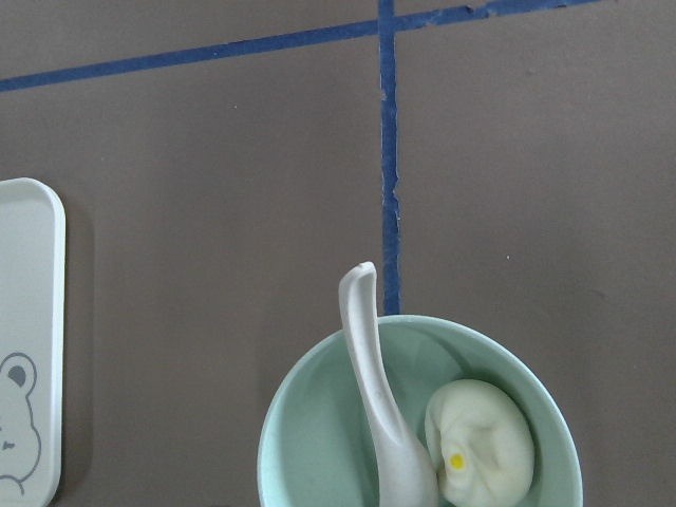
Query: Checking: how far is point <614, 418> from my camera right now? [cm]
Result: 24.4 cm
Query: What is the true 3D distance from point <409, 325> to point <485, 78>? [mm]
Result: 154 mm
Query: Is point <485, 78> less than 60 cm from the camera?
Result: yep
